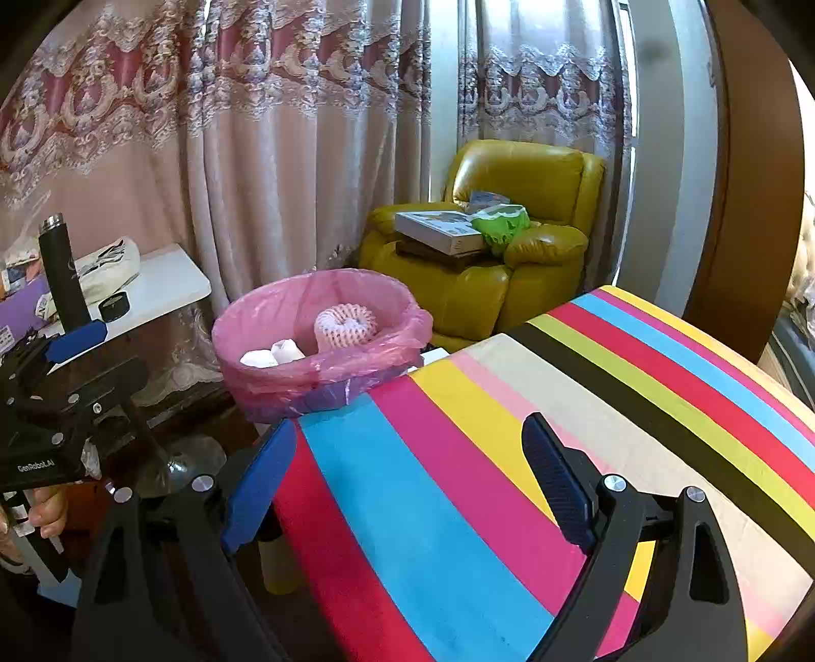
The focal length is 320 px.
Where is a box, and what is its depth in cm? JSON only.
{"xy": [440, 231], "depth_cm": 106.2}
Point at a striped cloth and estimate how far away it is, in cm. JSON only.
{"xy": [489, 441], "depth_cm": 22.5}
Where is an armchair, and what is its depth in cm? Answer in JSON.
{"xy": [508, 254], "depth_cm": 102.3}
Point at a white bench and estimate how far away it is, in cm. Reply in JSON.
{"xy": [167, 284], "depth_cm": 50.2}
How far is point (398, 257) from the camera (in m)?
1.225
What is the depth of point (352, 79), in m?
1.006
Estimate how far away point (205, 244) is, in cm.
83.4
